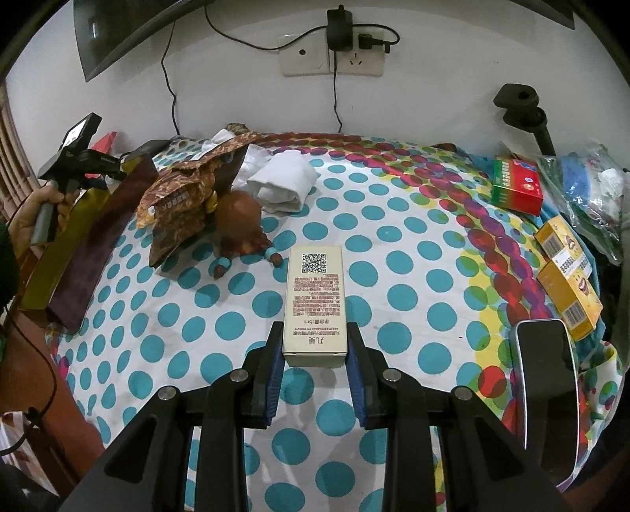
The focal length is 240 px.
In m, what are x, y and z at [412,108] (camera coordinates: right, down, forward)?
(0.161, -0.261, 0.311)

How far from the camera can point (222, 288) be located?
0.20 metres

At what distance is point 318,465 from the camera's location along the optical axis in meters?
0.11

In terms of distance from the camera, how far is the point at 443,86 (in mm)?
259

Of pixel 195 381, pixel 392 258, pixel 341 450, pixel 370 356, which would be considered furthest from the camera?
pixel 392 258

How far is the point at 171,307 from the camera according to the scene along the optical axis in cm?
19.0

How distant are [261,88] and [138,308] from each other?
0.41 m

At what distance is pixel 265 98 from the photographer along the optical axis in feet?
1.21

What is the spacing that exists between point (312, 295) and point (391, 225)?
0.484 ft

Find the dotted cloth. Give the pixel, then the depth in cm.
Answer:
(414, 276), 19.0 cm

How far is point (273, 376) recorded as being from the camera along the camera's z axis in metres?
0.08

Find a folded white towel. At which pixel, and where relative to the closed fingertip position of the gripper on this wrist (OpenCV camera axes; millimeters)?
(288, 183), offset (-26, -118, 97)

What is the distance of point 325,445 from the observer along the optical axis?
118mm

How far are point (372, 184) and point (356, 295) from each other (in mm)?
158

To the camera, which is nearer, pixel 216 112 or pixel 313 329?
pixel 313 329

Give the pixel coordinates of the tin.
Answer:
[59, 252]

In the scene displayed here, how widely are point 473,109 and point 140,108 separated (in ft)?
2.49

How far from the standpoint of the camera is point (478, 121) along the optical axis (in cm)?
27.8

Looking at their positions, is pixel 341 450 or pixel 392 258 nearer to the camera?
pixel 341 450

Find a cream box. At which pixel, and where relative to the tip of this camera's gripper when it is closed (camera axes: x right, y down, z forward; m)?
(315, 299), offset (0.000, -0.021, -0.014)

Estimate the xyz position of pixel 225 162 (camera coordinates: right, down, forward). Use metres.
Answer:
(-0.068, -0.081, 0.165)
